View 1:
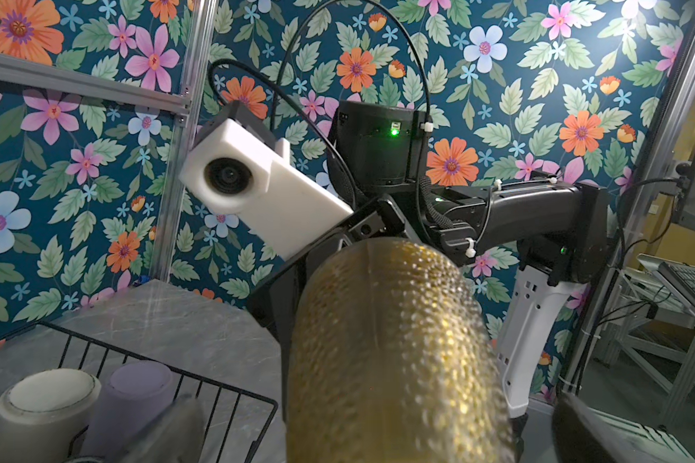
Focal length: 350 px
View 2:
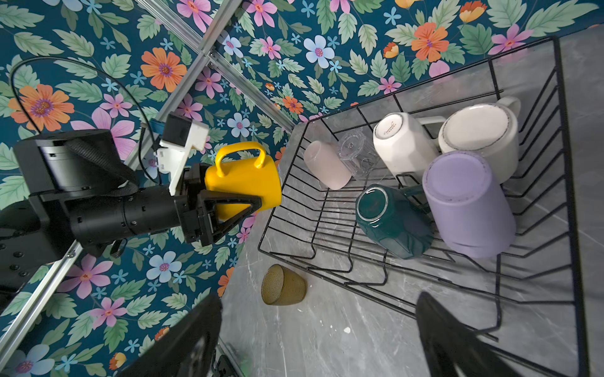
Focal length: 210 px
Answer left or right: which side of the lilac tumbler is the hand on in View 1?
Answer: Right.
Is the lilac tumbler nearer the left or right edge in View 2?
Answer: Right.
